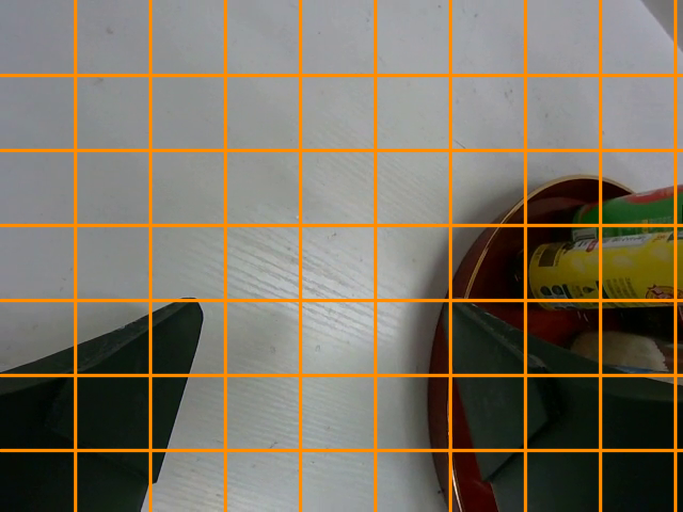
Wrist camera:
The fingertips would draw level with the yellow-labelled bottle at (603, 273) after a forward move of 5.4 cm.
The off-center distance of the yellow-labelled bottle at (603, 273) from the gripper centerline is 15.0 cm right.
